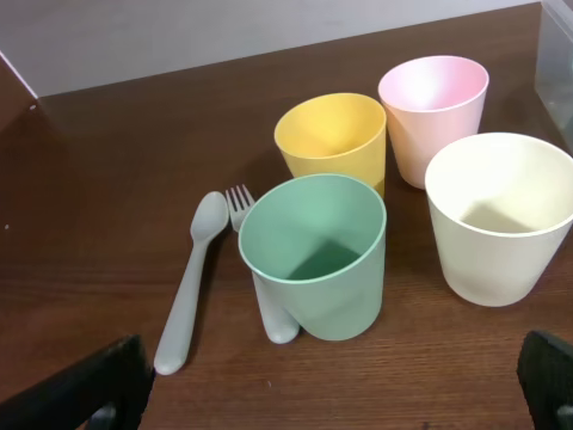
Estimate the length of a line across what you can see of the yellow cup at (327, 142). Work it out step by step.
Actual size ≈ 7.2 cm
Edges: (276, 142), (384, 144)
Apparent size = √((384 − 276)² + (144 − 142)²) = 108 px
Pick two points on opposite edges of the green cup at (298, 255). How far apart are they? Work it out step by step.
Actual size ≈ 7.3 cm
Edges: (240, 253), (384, 259)
Apparent size = √((384 − 240)² + (259 − 253)²) = 144 px
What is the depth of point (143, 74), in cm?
60.7
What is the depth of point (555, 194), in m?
0.205
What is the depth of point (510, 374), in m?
0.211
